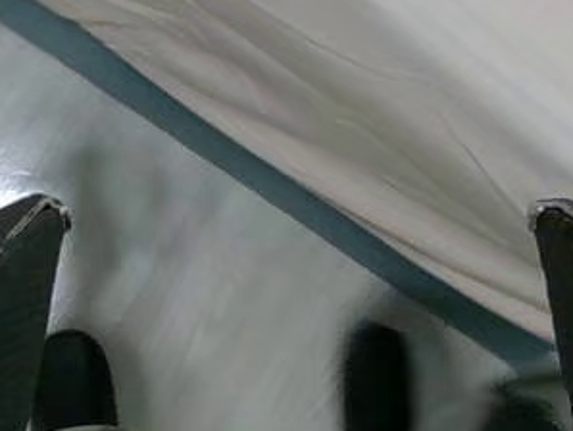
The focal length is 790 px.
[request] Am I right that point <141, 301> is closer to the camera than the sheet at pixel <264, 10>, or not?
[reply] no
